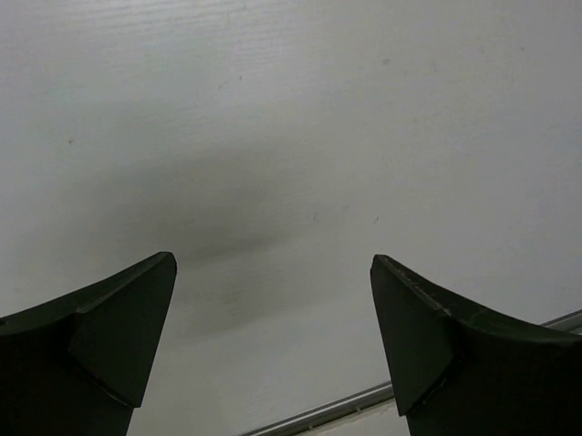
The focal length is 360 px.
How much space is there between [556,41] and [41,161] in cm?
37.4

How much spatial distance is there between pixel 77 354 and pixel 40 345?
0.045ft

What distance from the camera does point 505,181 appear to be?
0.32m

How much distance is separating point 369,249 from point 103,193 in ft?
0.67

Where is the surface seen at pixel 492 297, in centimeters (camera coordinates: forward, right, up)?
(36.6, 20.5, -8.2)

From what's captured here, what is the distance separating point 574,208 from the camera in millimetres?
351

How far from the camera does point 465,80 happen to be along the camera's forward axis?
0.27 metres

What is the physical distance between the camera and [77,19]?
190 millimetres

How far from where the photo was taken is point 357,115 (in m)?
0.26

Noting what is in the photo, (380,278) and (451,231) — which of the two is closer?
(380,278)

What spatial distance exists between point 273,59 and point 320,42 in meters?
0.03

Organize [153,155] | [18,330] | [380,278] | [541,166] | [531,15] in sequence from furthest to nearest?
[541,166] > [531,15] > [153,155] > [380,278] > [18,330]

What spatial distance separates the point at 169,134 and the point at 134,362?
0.15 metres

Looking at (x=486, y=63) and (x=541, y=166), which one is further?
(x=541, y=166)

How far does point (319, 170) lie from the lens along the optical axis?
26.2 cm

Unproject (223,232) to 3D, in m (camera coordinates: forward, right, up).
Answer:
(0.258, -0.049, -0.010)

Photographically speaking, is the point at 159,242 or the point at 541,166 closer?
the point at 159,242

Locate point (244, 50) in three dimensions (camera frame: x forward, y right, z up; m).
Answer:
(0.219, -0.029, 0.103)

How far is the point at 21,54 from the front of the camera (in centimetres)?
18.9

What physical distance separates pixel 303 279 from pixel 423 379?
0.659 feet

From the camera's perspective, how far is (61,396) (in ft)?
0.25

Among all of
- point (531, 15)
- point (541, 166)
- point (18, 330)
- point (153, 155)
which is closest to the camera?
point (18, 330)

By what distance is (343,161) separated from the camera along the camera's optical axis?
26.5 centimetres
